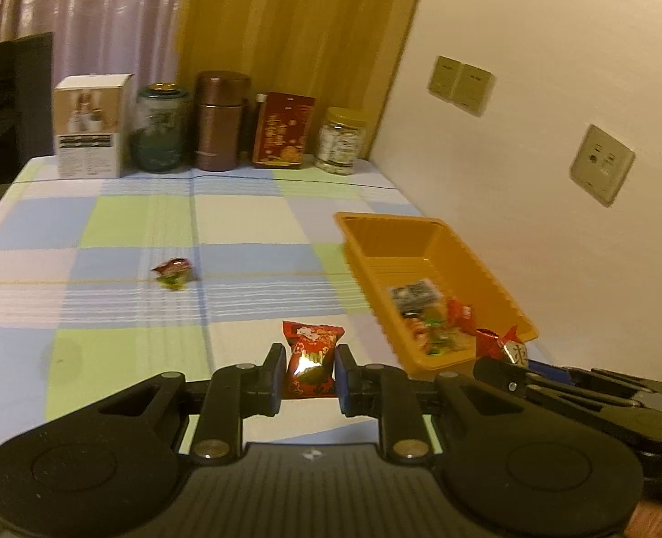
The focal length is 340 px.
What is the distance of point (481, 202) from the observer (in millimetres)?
573

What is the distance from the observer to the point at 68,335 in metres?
0.283

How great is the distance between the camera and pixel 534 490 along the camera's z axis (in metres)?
0.043

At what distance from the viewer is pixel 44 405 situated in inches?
8.52

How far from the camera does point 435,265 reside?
1.845ft

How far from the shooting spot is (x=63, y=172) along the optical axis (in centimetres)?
47.7

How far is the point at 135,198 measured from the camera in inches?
19.94

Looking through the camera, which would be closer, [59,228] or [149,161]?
[59,228]

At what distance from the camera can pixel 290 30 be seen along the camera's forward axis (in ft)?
1.942

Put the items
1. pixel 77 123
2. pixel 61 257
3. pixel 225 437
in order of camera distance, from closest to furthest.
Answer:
1. pixel 225 437
2. pixel 61 257
3. pixel 77 123

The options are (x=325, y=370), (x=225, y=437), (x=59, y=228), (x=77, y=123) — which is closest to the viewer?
(x=225, y=437)

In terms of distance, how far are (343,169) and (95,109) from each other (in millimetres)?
540

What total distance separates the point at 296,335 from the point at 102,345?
0.266 metres

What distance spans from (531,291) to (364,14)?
67.1cm

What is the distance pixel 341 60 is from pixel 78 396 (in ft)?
2.590

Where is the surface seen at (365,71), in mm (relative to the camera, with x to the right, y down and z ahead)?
(88, -472, 718)

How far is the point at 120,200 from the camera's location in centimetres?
49.1

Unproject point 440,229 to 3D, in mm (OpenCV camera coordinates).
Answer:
(186, -66, 558)

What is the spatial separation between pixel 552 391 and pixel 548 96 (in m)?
0.495

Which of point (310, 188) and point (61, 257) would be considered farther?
point (310, 188)

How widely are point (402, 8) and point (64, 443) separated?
905 mm

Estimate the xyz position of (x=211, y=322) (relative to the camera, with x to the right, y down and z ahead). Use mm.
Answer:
(-135, 61, 365)

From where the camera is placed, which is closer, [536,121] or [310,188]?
[536,121]
